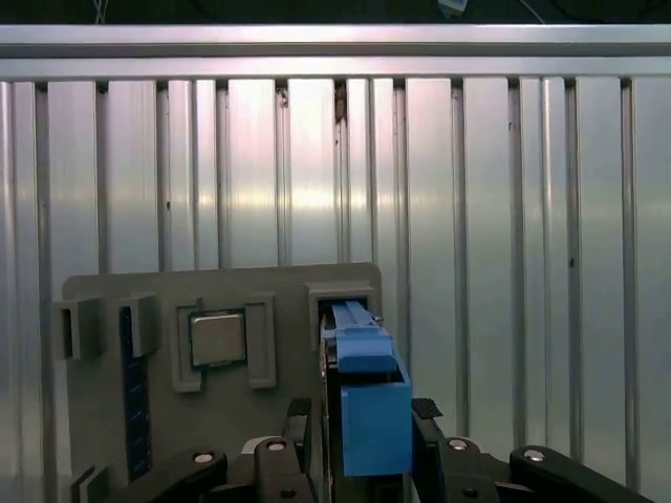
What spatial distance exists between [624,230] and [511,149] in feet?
0.322

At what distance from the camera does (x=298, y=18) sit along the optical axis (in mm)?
1094

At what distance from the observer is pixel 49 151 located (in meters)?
0.277

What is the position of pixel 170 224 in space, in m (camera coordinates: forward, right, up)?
(0.279, -0.110, 0.021)

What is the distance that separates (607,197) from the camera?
0.943 feet

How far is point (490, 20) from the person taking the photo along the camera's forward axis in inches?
44.21

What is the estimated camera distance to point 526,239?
28.5 centimetres

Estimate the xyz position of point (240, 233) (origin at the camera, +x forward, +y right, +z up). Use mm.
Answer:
(279, -62, 16)

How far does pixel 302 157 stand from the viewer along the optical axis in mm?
280

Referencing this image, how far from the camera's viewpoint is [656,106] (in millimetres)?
288

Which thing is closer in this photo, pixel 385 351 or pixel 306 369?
pixel 385 351

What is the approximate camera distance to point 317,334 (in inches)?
9.89

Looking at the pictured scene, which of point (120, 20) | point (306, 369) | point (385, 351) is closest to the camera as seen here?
point (385, 351)

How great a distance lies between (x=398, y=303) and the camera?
11.13 inches

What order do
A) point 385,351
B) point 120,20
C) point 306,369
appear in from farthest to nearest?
1. point 120,20
2. point 306,369
3. point 385,351

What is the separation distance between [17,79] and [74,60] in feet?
0.131

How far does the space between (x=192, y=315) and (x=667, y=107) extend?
0.353 m

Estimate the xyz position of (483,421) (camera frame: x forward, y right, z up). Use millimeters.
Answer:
(284, 103, -114)

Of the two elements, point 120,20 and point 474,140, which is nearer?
point 474,140

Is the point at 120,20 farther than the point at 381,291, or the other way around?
the point at 120,20

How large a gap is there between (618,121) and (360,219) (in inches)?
7.64

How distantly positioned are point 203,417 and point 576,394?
254mm

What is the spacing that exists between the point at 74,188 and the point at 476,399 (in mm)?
307
